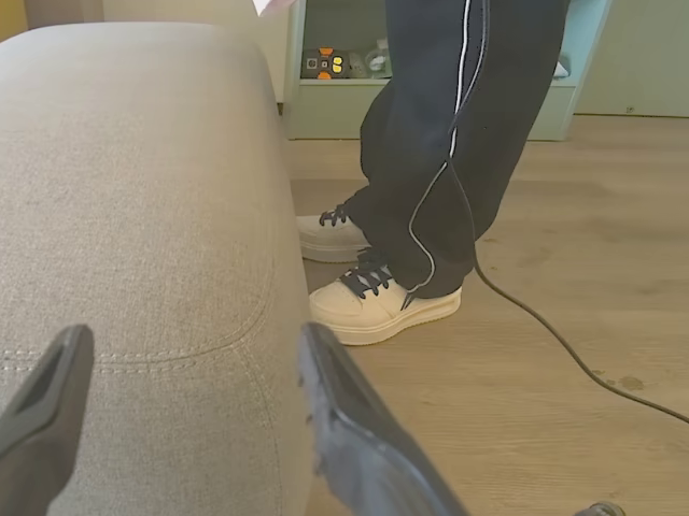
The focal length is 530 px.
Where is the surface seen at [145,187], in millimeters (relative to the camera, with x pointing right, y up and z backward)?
(-155, 57, -399)

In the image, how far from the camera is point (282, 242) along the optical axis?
424 millimetres

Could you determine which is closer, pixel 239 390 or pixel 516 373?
pixel 239 390

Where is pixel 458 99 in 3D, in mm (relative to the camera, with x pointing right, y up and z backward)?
(128, 186, -675)

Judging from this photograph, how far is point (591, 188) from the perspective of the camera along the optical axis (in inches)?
56.12

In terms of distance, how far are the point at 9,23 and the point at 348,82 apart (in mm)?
859

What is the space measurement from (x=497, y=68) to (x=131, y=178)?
1.438ft

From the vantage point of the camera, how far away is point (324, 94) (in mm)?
1492

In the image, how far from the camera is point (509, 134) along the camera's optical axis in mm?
711

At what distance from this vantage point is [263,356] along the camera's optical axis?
0.320 m

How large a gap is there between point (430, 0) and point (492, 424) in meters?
0.522

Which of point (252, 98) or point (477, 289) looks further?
point (477, 289)

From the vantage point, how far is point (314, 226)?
1026mm

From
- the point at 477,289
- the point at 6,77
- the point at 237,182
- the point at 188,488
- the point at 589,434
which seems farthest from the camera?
the point at 477,289

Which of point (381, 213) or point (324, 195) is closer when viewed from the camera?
point (381, 213)

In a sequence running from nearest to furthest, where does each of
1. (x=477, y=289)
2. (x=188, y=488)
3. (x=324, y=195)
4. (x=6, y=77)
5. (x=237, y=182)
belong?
(x=188, y=488) → (x=237, y=182) → (x=6, y=77) → (x=477, y=289) → (x=324, y=195)

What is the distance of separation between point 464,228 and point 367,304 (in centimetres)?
17.8

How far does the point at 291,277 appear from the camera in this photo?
15.83 inches

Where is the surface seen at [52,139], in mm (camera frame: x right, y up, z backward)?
(-262, 111, -440)

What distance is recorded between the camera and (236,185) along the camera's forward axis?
441 millimetres

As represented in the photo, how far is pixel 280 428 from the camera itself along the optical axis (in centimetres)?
32.5

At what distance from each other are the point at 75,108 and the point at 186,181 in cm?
19.4

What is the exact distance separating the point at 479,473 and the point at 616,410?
0.238 meters
